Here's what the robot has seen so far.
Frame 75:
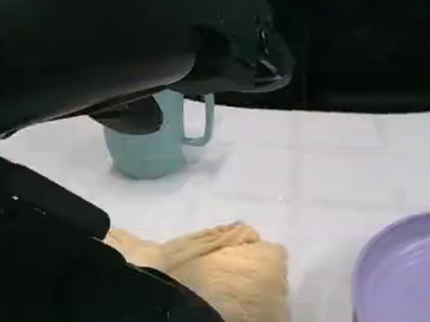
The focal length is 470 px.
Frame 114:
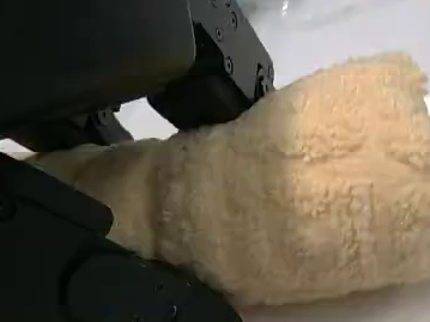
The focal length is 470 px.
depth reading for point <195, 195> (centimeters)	12
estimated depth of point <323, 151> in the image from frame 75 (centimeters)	46
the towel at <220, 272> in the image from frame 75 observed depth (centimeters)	26
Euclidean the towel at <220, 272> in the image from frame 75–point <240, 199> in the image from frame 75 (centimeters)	14
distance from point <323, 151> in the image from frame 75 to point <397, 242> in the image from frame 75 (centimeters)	15
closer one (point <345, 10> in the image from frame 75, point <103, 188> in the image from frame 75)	point <103, 188> in the image from frame 75
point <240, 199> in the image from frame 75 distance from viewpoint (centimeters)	40
